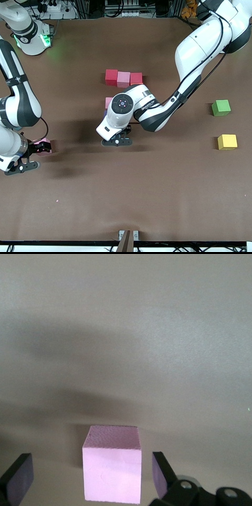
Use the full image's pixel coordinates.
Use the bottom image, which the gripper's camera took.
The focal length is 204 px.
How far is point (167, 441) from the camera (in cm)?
25.7
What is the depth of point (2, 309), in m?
0.24
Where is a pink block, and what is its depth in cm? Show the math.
Position in the image: (112, 469)
Edge pixels: (82, 463), (141, 465)
Size in pixels = √((141 − 82)² + (465 − 463)²) = 59 px
Real size ≈ 6.0 cm
Distance = focal length × real size / size in pixels = 204 × 6.0 / 59 = 20.7 cm
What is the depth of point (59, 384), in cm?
25.3
